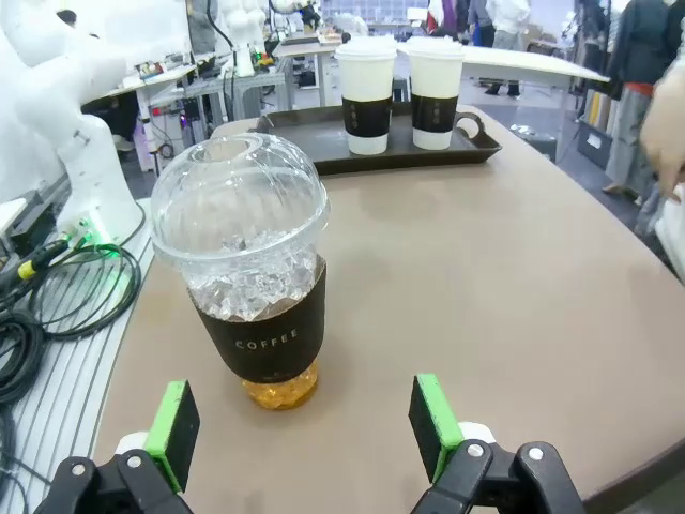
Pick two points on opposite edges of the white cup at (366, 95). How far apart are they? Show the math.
Actual size ≈ 7.2 cm
Opposite edges: (341, 95), (391, 95)
Apparent size = 391 − 341 = 50 px
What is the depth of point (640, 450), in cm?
19.6
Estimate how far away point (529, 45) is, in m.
4.580
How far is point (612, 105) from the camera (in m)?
2.409
